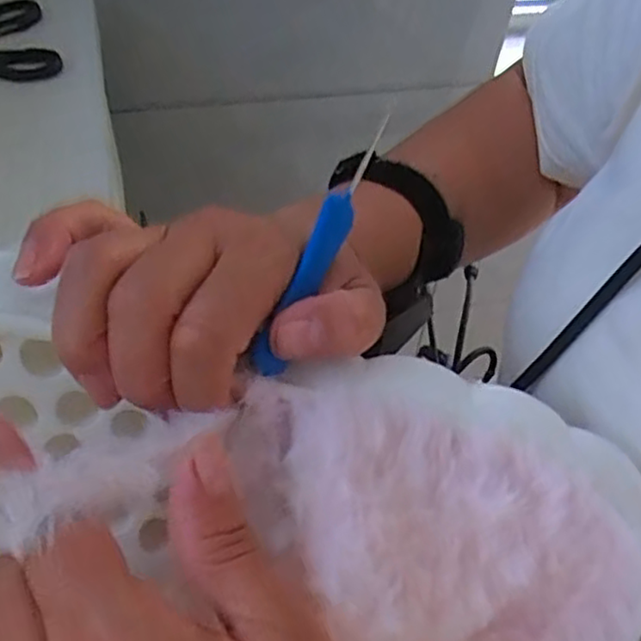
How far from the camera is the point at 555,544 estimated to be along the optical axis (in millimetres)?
202

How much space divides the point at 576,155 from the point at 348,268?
0.174m

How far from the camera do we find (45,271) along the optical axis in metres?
0.205

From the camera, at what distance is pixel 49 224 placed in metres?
0.213

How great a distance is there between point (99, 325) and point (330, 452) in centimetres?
7.6

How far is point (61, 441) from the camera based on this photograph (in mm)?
231

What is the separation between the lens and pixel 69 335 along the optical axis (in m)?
0.195

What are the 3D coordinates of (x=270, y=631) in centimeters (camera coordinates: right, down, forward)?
(-1.1, 7.0, 15.2)

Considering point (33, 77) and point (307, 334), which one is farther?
point (33, 77)

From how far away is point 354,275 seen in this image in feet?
0.761

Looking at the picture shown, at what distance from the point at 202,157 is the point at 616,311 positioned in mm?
666

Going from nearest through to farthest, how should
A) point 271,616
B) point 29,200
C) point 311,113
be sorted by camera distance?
point 271,616 < point 29,200 < point 311,113

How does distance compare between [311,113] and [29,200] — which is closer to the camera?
[29,200]

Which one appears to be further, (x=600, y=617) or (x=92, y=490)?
(x=600, y=617)

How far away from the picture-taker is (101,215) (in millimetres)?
225

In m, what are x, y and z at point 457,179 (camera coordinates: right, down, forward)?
(0.072, -0.075, 0.357)

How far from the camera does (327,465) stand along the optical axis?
181mm

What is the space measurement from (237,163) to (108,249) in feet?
2.317

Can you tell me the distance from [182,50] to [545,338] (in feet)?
1.734

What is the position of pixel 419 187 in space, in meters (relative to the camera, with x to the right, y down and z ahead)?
(0.048, -0.064, 0.326)

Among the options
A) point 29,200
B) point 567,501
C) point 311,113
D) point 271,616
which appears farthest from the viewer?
point 311,113

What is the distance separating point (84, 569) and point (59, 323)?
0.075 m

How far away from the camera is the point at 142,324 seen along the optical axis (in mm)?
192
